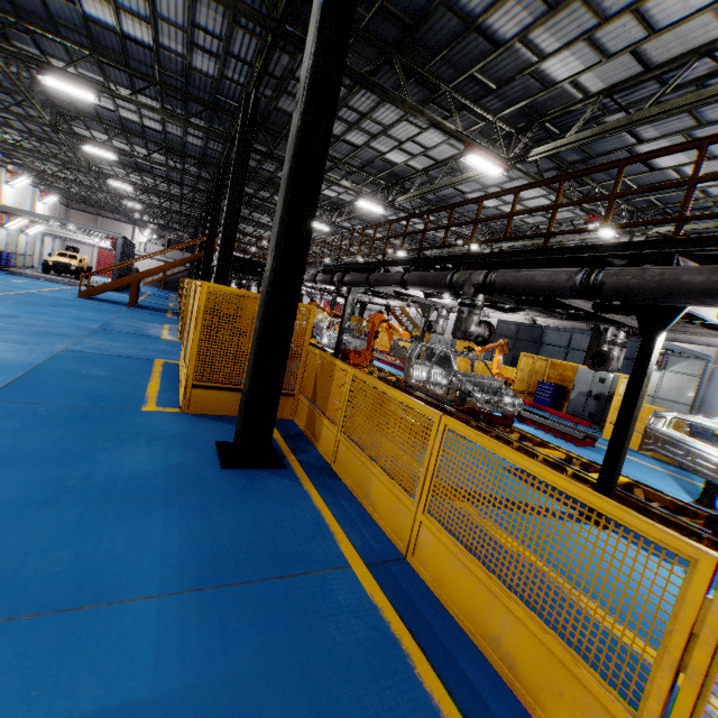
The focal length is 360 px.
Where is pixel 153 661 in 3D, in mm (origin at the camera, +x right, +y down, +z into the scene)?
(-1216, 1786, 2121)

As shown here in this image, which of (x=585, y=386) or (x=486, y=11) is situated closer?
(x=486, y=11)

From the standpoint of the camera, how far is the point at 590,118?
10.3 meters

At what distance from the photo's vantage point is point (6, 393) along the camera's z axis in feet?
17.6

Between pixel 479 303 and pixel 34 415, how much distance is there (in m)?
7.61

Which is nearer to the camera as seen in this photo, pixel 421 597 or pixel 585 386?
pixel 421 597

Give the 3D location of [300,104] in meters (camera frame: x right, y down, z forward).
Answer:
(-0.71, -3.07, 4.34)

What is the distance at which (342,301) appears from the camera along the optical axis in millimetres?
54750

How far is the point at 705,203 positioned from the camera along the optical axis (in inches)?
535

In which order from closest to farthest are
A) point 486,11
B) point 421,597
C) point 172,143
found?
1. point 421,597
2. point 486,11
3. point 172,143

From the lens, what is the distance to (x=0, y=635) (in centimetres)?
208

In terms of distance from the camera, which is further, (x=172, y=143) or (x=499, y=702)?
(x=172, y=143)

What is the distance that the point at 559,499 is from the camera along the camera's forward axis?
5.95 meters

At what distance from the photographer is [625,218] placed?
49.1 feet

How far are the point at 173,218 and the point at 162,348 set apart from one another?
41.2 metres

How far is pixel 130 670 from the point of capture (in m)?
2.05

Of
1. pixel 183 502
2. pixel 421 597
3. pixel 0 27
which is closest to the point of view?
pixel 421 597

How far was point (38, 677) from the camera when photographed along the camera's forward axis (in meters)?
1.92

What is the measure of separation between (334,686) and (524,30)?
37.8 ft

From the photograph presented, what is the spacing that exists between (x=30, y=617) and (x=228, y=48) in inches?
550

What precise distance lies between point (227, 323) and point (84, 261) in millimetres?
34374

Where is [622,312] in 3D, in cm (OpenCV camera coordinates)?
(528, -93, 720)

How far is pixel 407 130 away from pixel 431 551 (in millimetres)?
14079
